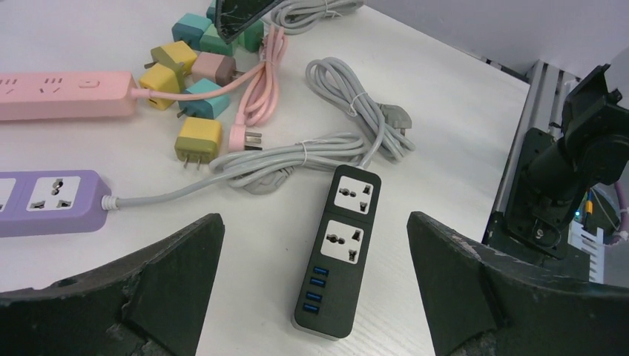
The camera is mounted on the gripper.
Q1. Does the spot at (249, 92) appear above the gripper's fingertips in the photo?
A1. Yes.

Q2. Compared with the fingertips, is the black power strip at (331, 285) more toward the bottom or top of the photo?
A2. The black power strip at (331, 285) is closer to the bottom edge than the fingertips.

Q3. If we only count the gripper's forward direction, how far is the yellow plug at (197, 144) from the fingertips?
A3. 16 cm or so.

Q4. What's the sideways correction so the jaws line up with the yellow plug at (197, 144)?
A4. Close to 12 cm left.

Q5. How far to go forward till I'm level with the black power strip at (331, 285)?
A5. Estimated 2 cm.

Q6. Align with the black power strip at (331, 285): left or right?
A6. My answer: right.

